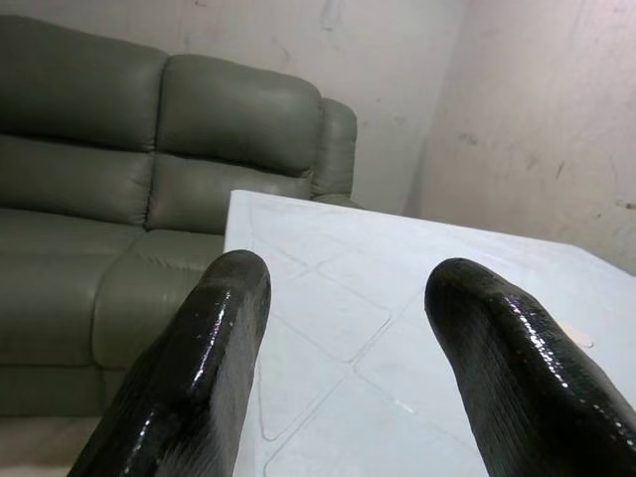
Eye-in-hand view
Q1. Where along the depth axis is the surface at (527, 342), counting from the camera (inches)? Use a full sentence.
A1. Seen from the camera, the surface at (527, 342) lies at a depth of 2.6 in.

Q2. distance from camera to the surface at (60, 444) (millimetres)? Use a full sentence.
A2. The surface at (60, 444) appears at a camera distance of 885 mm.

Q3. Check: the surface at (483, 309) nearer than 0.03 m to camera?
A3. Nope.

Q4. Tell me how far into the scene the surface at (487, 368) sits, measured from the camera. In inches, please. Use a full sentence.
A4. The surface at (487, 368) sits 2.9 in from the camera.

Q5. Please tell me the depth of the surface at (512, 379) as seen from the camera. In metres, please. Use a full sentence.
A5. Looking through the camera, the surface at (512, 379) is about 0.065 m away.

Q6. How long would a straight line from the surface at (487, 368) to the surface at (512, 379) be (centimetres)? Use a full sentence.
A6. The actual distance between the surface at (487, 368) and the surface at (512, 379) is close to 0.8 cm.

